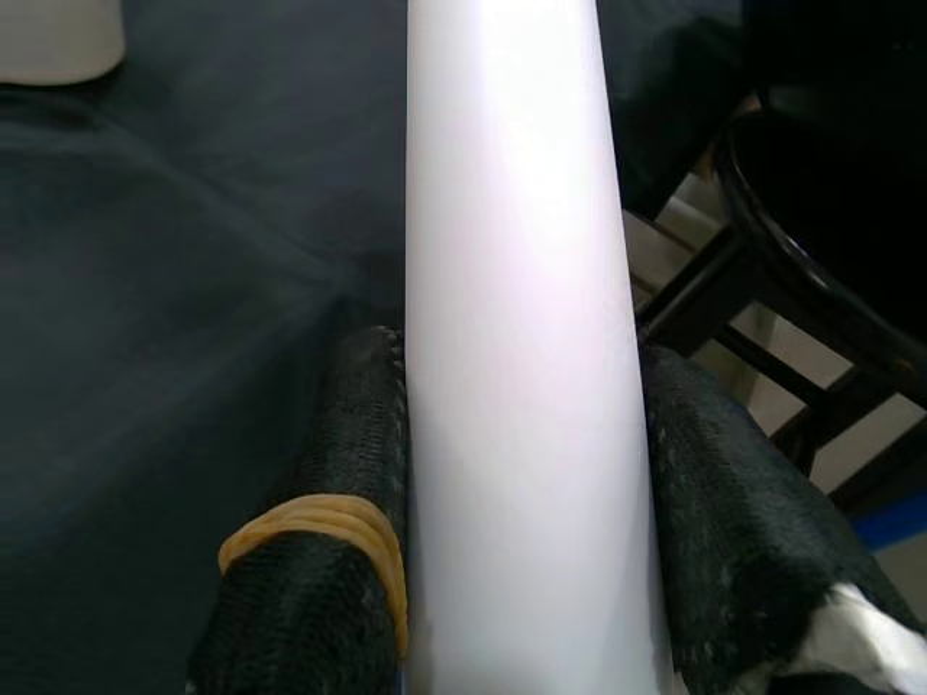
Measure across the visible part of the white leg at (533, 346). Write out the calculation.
Real size ≈ 3.2 cm
Opposite edges: (404, 349), (636, 345)
Size in the image = √((636 - 404)² + (349 - 345)²) = 232 px
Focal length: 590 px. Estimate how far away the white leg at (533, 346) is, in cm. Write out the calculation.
Depth = focal length × real size / size in the image = 590 × 3.2 / 232 = 8.1 cm
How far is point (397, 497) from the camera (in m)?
0.064
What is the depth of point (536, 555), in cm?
6.5
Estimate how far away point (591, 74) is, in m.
0.098
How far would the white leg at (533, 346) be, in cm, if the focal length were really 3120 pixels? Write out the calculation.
Depth = focal length × real size / size in the image = 3120 × 3.2 / 232 = 43.0 cm
